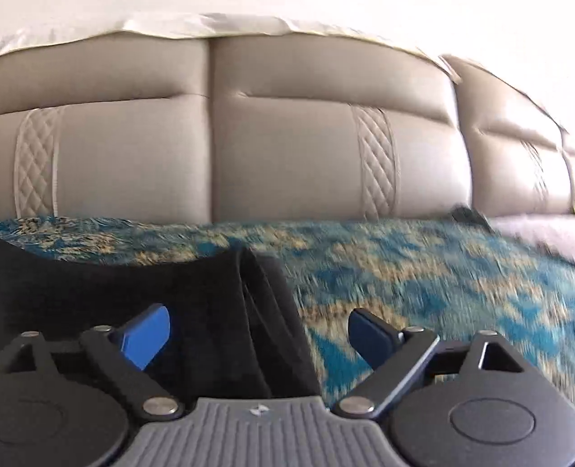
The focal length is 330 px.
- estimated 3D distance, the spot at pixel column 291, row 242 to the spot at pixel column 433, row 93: 64 cm.
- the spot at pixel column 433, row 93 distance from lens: 78 cm.
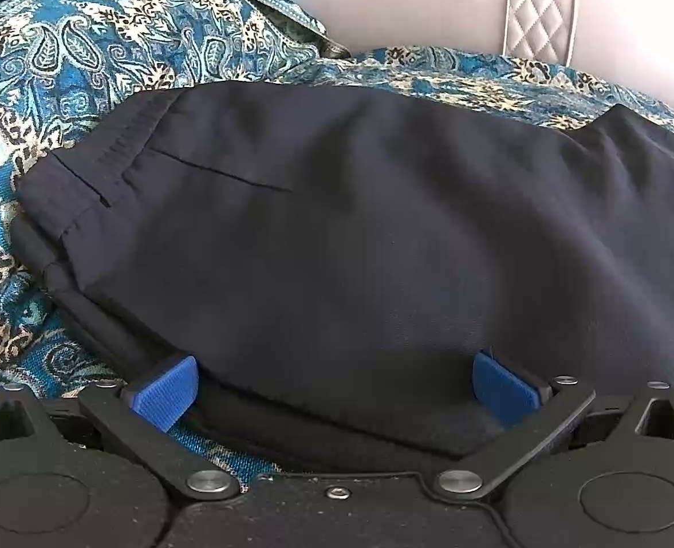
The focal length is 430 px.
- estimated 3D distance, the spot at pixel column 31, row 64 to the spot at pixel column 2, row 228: 13 cm.
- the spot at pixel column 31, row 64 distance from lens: 22 cm.
